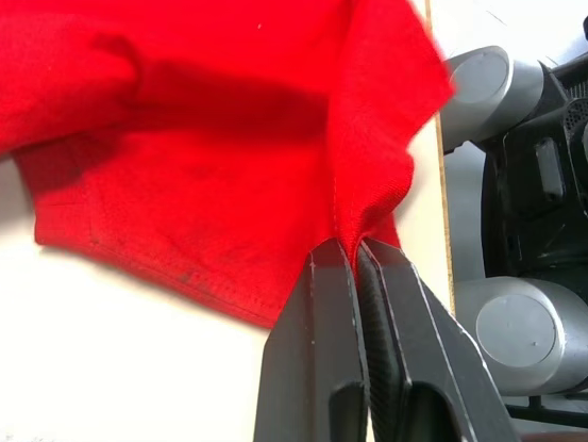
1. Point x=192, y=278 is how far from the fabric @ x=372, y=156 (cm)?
Roughly 7.9 cm in a straight line.
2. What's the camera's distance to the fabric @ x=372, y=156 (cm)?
I'd say 9.9 cm.
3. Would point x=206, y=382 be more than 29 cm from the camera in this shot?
No.
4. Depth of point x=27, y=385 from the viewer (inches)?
About 5.4 in.
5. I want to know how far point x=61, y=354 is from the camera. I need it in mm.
The camera is 140 mm from point x=61, y=354.
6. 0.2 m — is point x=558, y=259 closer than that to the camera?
No.
